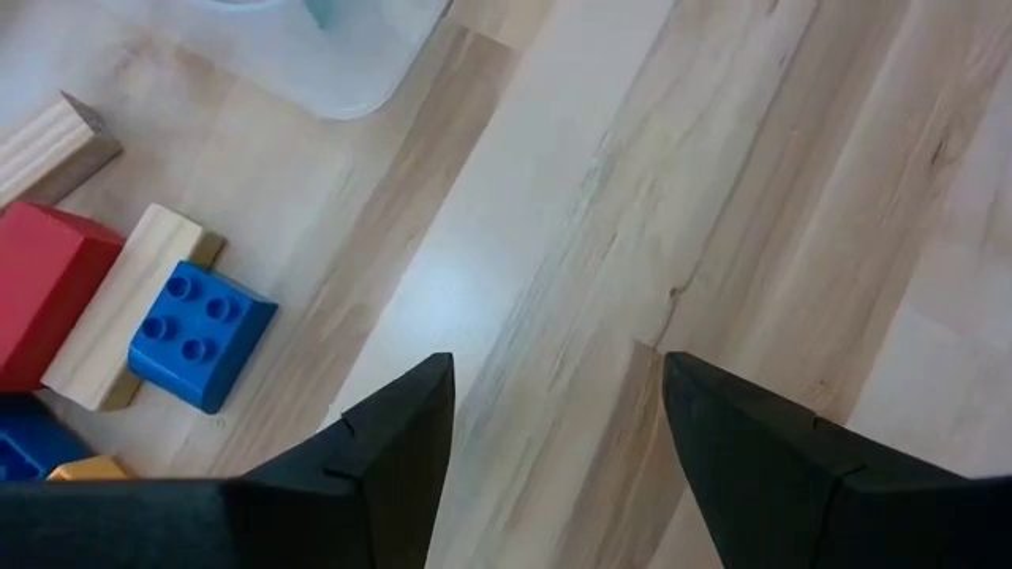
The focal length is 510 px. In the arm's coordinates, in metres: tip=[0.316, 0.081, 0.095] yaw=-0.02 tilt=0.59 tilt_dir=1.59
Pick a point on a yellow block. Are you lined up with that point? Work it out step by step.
Yellow block: pixel (89, 465)
Going straight down, the gripper lands at: (544, 394)
Error right in the picture ≈ -0.162 m
Error up in the picture ≈ -0.025 m
Picture right, in the arm's axes = (cos(yaw), sin(yaw)) = (cos(-0.02), sin(-0.02)) = (1.000, -0.020)
Picture up, in the arm's axes = (-sin(yaw), cos(yaw)) = (0.020, 1.000)
Move = error right × picture right + error up × picture up = -0.162 × (1.000, -0.020) + (-0.025) × (0.020, 1.000) = (-0.163, -0.022) m
New position = tip + move = (0.316, 0.081) + (-0.163, -0.022) = (0.153, 0.059) m
Distance to move = √((-0.163)² + (-0.022)²) = 0.164 m
Lined up (within 0.02 m)? 0.164 ≥ 0.02, so no
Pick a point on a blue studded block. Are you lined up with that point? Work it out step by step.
Blue studded block: pixel (206, 323)
Going straight down, the gripper lands at: (544, 394)
Error right in the picture ≈ -0.119 m
Error up in the picture ≈ 0.024 m
Picture right, in the arm's axes = (cos(yaw), sin(yaw)) = (cos(-0.02), sin(-0.02)) = (1.000, -0.020)
Picture up, in the arm's axes = (-sin(yaw), cos(yaw)) = (0.020, 1.000)
Move = error right × picture right + error up × picture up = -0.119 × (1.000, -0.020) + 0.024 × (0.020, 1.000) = (-0.119, 0.026) m
New position = tip + move = (0.316, 0.081) + (-0.119, 0.026) = (0.197, 0.107) m
Distance to move = √((-0.119)² + 0.026²) = 0.122 m
Lined up (within 0.02 m)? 0.122 ≥ 0.02, so no
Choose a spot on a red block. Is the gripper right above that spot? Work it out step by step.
Red block: pixel (57, 247)
Going straight down, the gripper lands at: (544, 394)
Error right in the picture ≈ -0.166 m
Error up in the picture ≈ 0.048 m
Picture right, in the arm's axes = (cos(yaw), sin(yaw)) = (cos(-0.02), sin(-0.02)) = (1.000, -0.020)
Picture up, in the arm's axes = (-sin(yaw), cos(yaw)) = (0.020, 1.000)
Move = error right × picture right + error up × picture up = -0.166 × (1.000, -0.020) + 0.048 × (0.020, 1.000) = (-0.165, 0.051) m
New position = tip + move = (0.316, 0.081) + (-0.165, 0.051) = (0.151, 0.132) m
Distance to move = √((-0.165)² + 0.051²) = 0.173 m
Lined up (within 0.02 m)? 0.173 ≥ 0.02, so no
